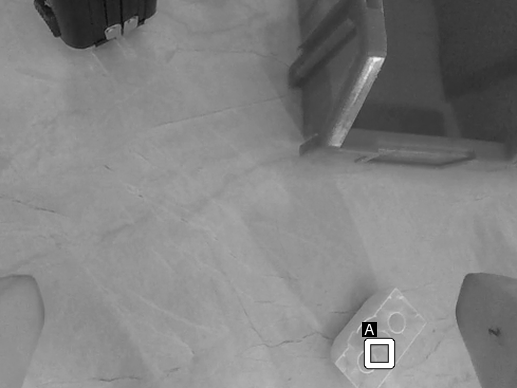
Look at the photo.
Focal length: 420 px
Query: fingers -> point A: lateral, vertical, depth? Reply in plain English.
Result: In gripper coordinates, the offset from the fingertips to point A is 84 millimeters right, 163 millimeters down and 107 millimeters forward.
